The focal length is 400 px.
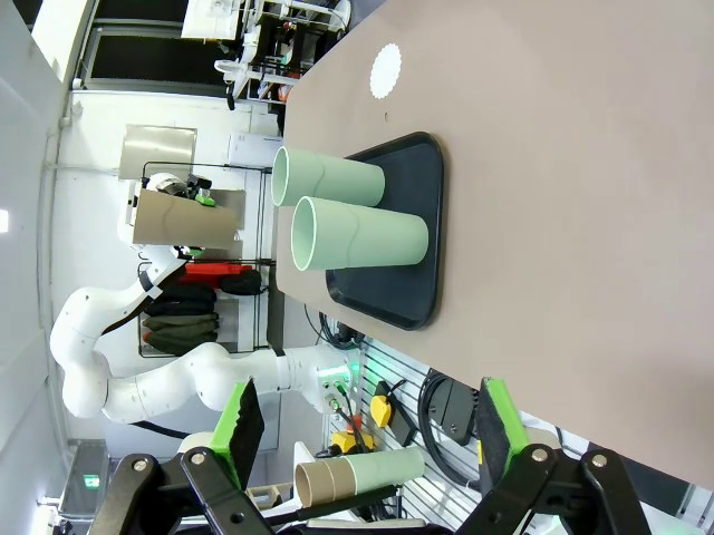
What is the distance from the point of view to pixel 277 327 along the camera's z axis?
4340 mm

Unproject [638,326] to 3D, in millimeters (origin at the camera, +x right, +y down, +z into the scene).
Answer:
(218, 36, 261)

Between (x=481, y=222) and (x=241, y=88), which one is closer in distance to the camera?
(x=481, y=222)

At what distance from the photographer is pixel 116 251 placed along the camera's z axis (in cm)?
369.3

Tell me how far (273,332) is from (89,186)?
102.46 inches

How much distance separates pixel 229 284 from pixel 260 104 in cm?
204.3

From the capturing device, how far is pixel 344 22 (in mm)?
2602

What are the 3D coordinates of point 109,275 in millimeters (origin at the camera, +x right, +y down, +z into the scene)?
(-2627, -39, 3685)

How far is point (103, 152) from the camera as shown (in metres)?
3.504

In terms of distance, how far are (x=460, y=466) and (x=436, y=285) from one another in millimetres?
376

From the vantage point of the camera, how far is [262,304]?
14.442 feet

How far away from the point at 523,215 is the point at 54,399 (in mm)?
4775

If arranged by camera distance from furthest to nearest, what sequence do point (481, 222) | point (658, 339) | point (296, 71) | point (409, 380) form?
1. point (296, 71)
2. point (409, 380)
3. point (481, 222)
4. point (658, 339)

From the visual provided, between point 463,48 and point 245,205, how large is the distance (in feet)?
13.239

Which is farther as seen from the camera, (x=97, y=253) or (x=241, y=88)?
(x=97, y=253)

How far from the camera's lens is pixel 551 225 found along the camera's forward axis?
343 mm

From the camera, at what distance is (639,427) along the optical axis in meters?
0.250

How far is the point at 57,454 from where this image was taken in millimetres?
3223

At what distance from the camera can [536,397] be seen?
35.2 cm

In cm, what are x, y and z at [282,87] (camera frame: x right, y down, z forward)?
(-66.7, -167.0, 319.2)

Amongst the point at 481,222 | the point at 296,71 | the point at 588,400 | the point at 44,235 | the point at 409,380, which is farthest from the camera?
the point at 44,235

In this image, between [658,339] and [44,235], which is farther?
[44,235]

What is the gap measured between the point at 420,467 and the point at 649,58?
770 millimetres
